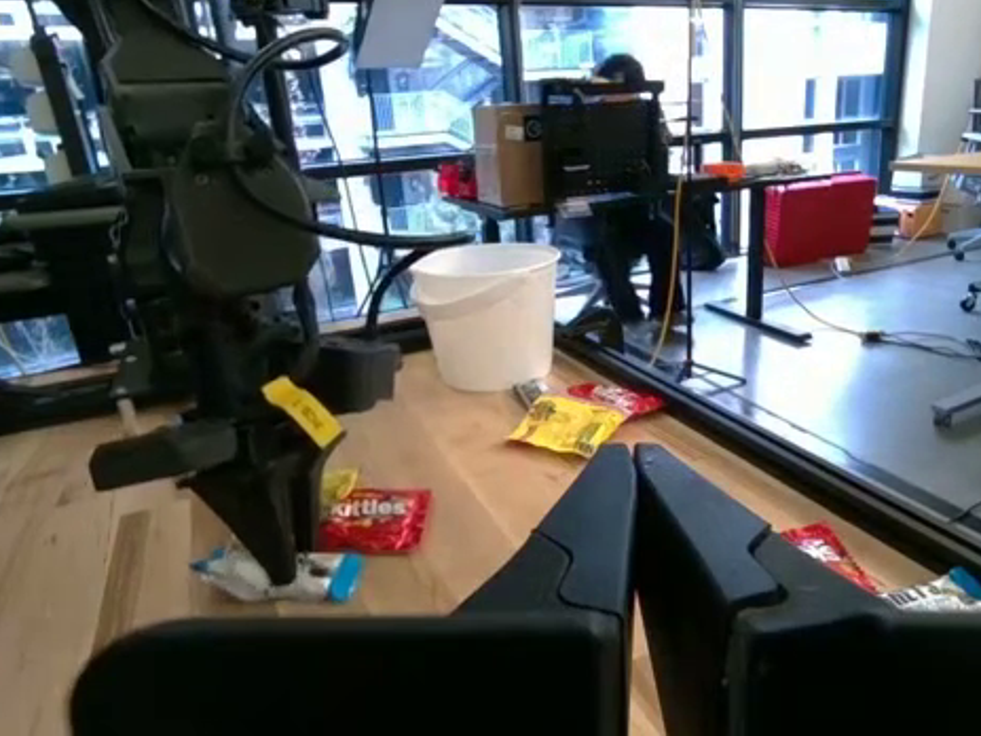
Query: Tell me how wide the white bucket is.
Options: 5.7 centimeters | 12.0 centimeters
Result: 12.0 centimeters
Query: the depth at the white bucket?
Options: 60.0 centimeters | 93.2 centimeters | 38.7 centimeters | 24.9 centimeters
Result: 60.0 centimeters
Query: How far does the red packet near (637, 405) lie from the point of view of this shot?
Options: 112.1 centimeters | 425.9 centimeters | 218.5 centimeters | 57.5 centimeters
Result: 57.5 centimeters
Query: If you measured straight from the white bucket near (483, 292) to the red packet near (637, 405) with a ruler, what would you get?
Options: 24.8 centimeters | 11.0 centimeters | 16.5 centimeters
Result: 16.5 centimeters
